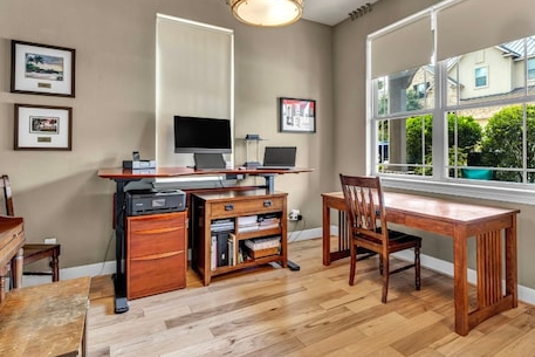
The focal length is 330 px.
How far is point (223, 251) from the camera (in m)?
2.85
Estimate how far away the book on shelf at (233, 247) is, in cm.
286.4
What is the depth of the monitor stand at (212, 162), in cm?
300.2
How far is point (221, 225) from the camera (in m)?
2.87
